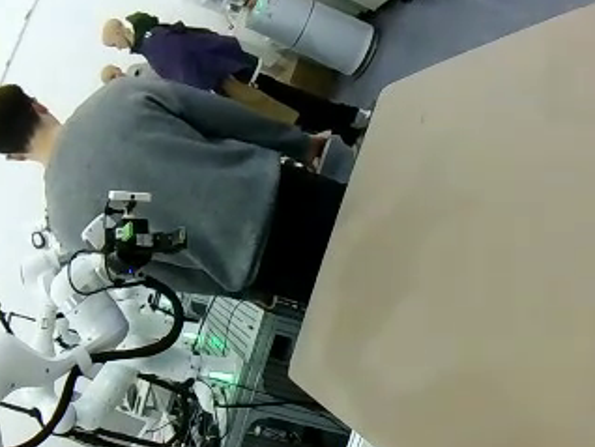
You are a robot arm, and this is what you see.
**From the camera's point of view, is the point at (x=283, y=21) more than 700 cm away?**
nope

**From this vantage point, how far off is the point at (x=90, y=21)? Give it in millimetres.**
approximately 4266 mm

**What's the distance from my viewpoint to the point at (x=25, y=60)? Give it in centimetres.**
approximately 414.0 cm

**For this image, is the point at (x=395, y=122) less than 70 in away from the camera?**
yep

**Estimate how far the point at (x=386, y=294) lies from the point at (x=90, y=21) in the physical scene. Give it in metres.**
approximately 3.899 m

